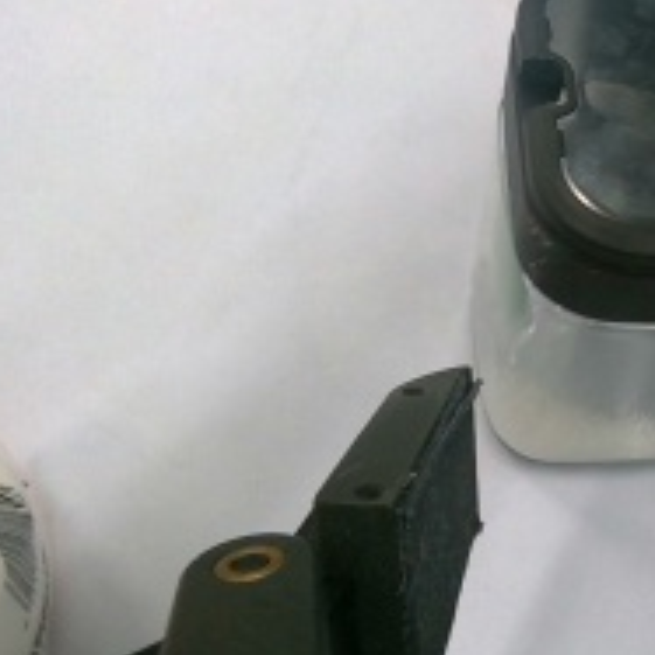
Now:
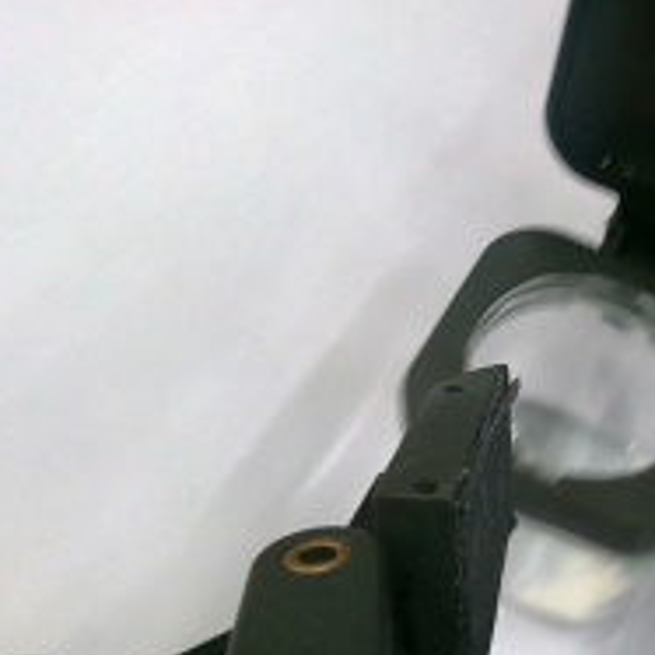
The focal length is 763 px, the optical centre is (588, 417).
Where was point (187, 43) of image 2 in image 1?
out of view
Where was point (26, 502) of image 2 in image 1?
[8, 308]
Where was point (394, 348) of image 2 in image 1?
[438, 186]
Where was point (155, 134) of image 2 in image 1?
out of view
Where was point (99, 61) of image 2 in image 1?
out of view
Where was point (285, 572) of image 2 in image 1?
on the gripper
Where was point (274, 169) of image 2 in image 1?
out of view
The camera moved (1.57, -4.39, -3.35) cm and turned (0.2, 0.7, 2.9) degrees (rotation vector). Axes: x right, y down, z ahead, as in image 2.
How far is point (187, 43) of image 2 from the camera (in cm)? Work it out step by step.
In image 1: out of view, so can't triangulate
Depth ≈ 31.5 cm
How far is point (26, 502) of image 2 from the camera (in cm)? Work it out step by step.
In image 1: (8, 308)
Lens distortion: too large to triangulate
Depth ≈ 21.9 cm
